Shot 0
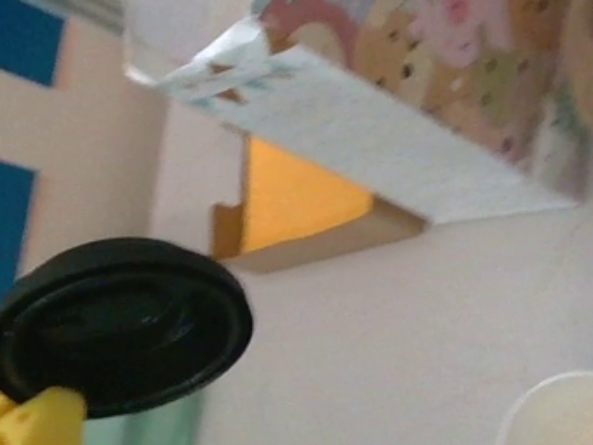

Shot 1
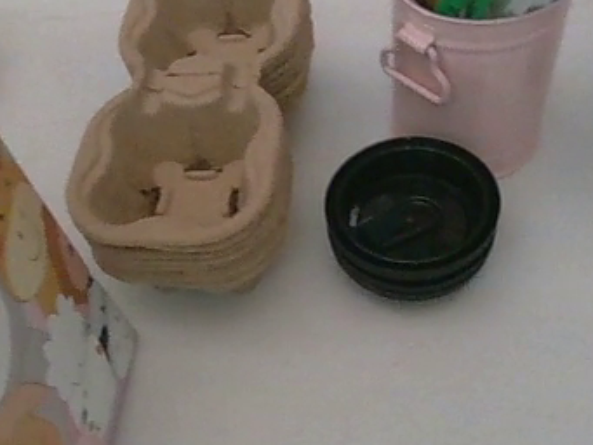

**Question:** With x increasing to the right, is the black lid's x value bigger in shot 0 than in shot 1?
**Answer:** no

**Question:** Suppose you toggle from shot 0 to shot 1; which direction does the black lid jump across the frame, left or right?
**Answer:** right

